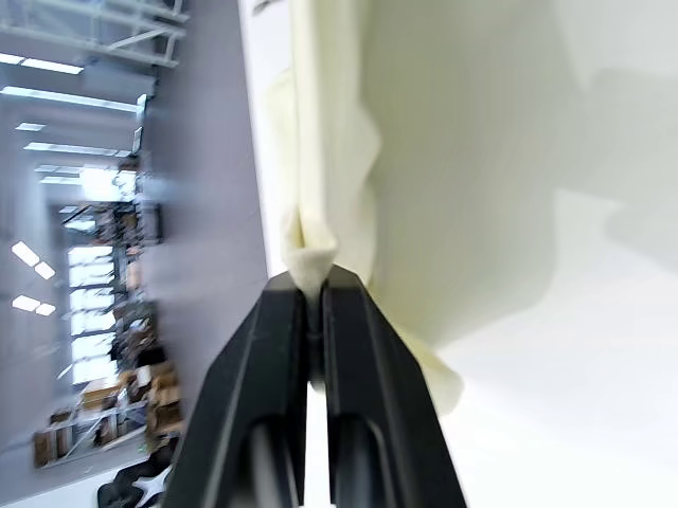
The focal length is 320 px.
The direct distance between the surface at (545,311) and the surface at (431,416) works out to 145 mm.
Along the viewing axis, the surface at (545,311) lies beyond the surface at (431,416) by 112 mm.
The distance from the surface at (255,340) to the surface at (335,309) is 17 mm.
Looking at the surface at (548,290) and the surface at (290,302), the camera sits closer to the surface at (290,302).
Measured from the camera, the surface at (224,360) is 62 mm away.
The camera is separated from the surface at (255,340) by 63 mm.
